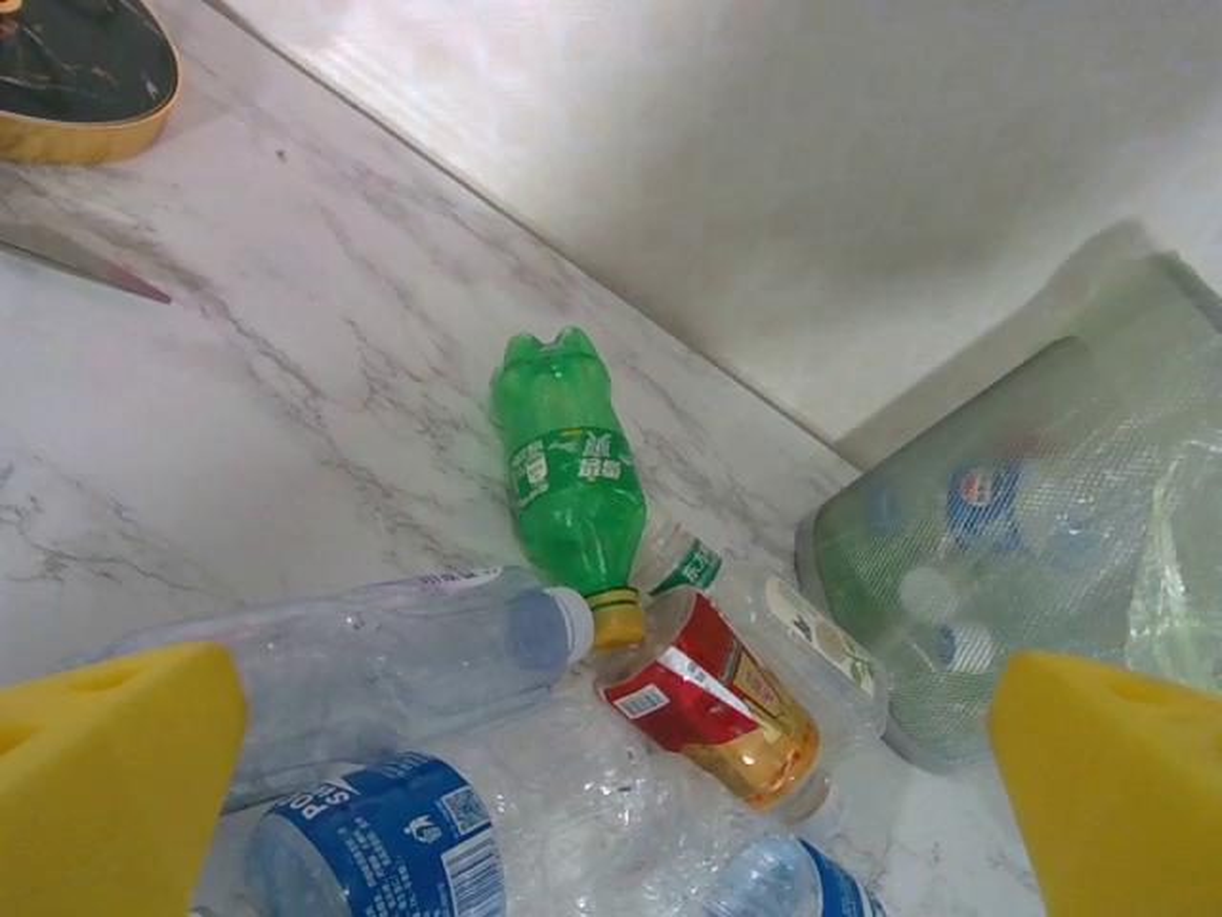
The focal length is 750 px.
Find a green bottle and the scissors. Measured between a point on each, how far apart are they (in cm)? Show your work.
Green bottle: at (575, 488), depth ≈ 33.4 cm
Scissors: at (44, 247), depth ≈ 27.6 cm
Difference in the image plane ≈ 21.6 cm
Depth difference = 33.4 - 27.6 = 5.8 cm
Distance = √(difference in the image plane² + depth difference²) = √(21.6² + 5.8²) = 22.4 cm
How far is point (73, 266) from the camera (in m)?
0.28
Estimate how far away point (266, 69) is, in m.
0.43
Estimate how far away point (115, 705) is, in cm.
7.5
